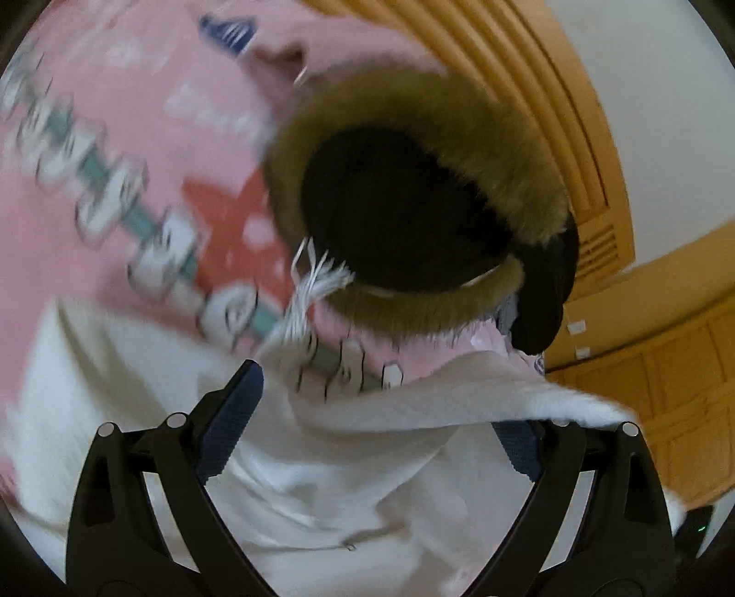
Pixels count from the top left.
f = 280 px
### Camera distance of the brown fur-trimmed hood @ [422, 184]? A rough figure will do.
About 25 centimetres

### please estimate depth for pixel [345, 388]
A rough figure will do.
About 26 centimetres

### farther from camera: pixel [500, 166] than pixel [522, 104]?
No

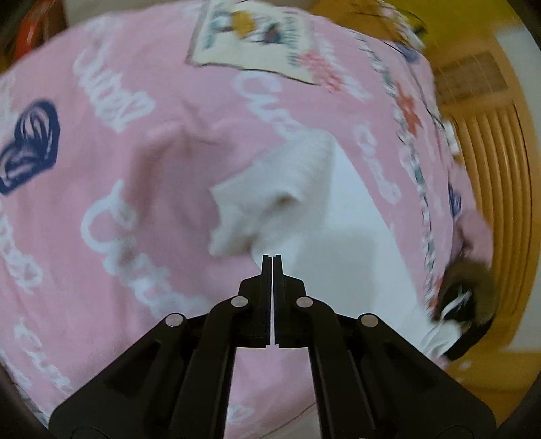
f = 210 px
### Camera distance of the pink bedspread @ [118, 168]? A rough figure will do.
About 13 centimetres

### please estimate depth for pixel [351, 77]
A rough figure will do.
About 27 centimetres

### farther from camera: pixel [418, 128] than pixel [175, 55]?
Yes

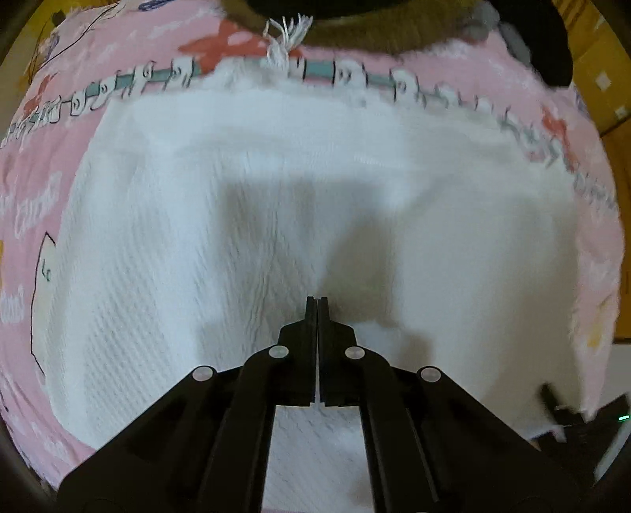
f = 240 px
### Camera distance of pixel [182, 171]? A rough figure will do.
About 16 centimetres

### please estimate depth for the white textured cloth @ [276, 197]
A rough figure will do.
About 16 centimetres

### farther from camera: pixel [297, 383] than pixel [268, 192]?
No

